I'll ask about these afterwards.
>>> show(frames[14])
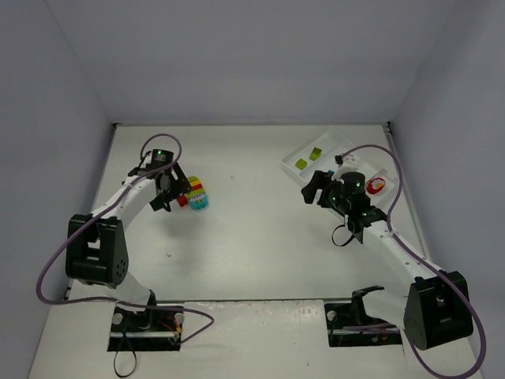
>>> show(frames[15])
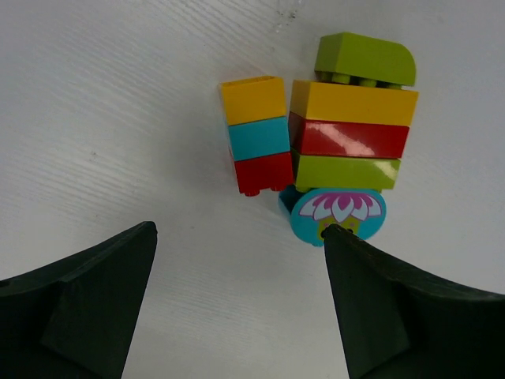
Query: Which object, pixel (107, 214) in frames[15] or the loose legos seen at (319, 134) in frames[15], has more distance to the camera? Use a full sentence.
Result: Of pixel (107, 214) in frames[15] and the loose legos seen at (319, 134) in frames[15], the more remote from the camera is pixel (107, 214) in frames[15].
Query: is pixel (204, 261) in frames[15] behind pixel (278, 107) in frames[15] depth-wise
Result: yes
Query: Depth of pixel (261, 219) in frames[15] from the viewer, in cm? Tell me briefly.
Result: The depth of pixel (261, 219) in frames[15] is 21.6 centimeters.
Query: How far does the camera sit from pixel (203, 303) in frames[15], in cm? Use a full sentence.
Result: The camera is separated from pixel (203, 303) in frames[15] by 23.7 centimeters.
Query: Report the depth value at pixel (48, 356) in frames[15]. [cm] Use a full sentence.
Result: From the lens, pixel (48, 356) in frames[15] is about 7.3 centimeters away.
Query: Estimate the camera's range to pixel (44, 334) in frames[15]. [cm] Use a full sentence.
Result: The photo places pixel (44, 334) in frames[15] at a depth of 7.0 centimeters.
